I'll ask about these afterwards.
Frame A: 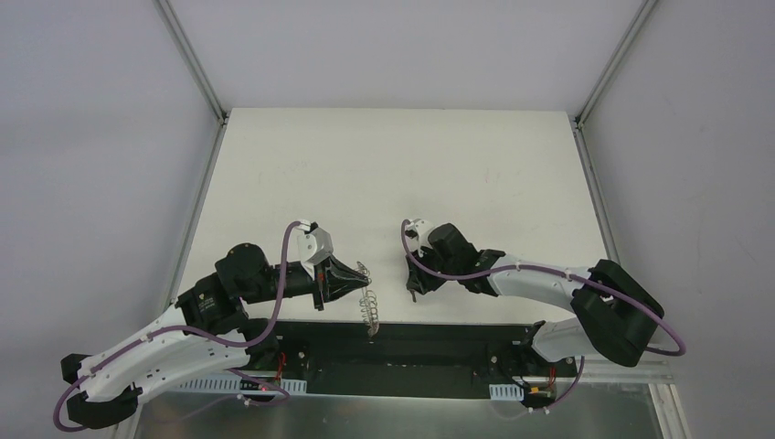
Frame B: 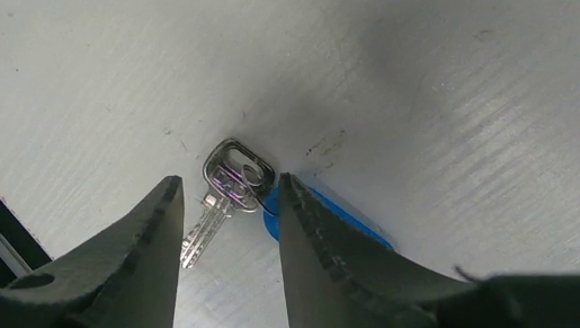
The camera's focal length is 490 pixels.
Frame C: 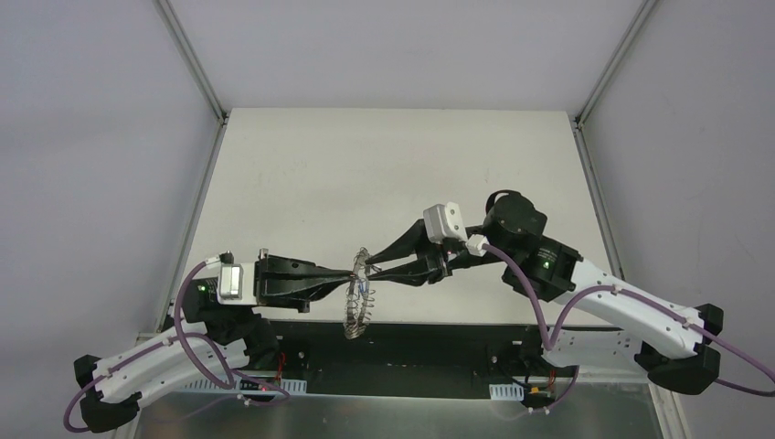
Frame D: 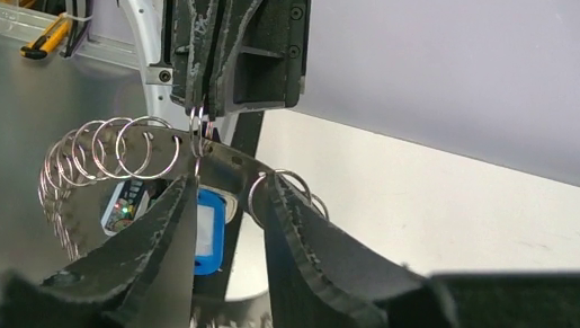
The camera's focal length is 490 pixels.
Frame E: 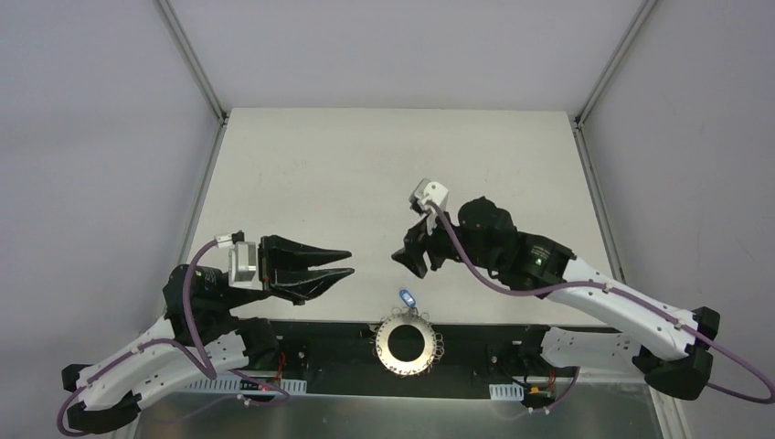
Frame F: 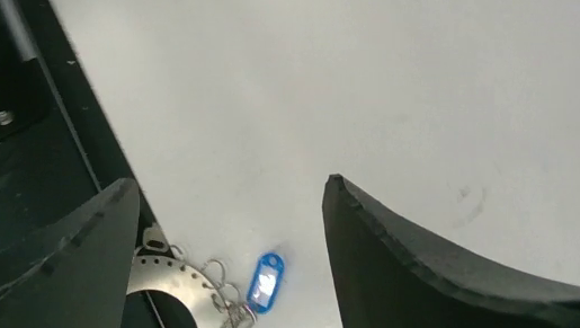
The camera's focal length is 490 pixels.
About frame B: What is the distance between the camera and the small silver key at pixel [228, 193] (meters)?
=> 0.174 m
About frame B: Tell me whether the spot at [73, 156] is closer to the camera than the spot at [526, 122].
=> no
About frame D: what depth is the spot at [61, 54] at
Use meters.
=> 0.731 m
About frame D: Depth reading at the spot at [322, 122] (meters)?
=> 0.791 m
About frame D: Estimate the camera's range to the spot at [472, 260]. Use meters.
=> 0.684 m
